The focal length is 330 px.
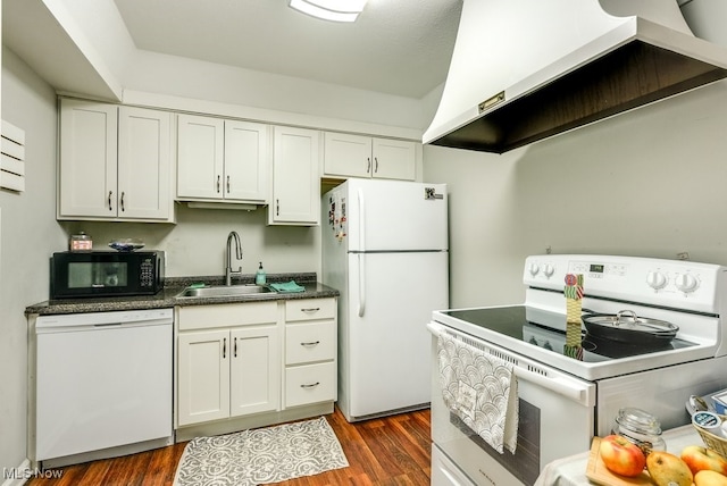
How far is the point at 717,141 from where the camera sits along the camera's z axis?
1163 millimetres

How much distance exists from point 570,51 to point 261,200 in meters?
2.10

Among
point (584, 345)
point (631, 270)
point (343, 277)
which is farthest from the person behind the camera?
point (343, 277)

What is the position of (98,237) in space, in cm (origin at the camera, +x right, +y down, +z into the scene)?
(-189, -4, 238)

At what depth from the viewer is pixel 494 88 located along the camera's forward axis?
127 cm

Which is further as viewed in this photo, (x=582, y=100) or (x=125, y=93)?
(x=125, y=93)

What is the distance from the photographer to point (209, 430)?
2.16 metres

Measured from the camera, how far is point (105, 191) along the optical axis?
218cm

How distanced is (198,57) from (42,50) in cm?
92

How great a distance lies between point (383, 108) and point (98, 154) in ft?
7.03

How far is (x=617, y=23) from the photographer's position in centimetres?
88

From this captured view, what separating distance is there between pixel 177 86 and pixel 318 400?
96.4 inches

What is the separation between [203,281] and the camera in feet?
8.60

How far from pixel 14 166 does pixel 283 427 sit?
2093 mm

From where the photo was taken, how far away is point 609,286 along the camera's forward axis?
131 centimetres

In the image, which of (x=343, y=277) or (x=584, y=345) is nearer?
(x=584, y=345)

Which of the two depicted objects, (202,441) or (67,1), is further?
(202,441)

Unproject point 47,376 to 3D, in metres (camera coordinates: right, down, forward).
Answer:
(-1.70, 0.72, 1.79)

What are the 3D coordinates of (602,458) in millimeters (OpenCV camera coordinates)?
(527, 474, 734)

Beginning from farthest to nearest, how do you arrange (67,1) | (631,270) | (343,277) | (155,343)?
(343,277), (155,343), (67,1), (631,270)

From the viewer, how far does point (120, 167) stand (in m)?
2.22

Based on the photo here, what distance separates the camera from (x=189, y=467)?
184 centimetres

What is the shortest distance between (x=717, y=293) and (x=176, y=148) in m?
2.86
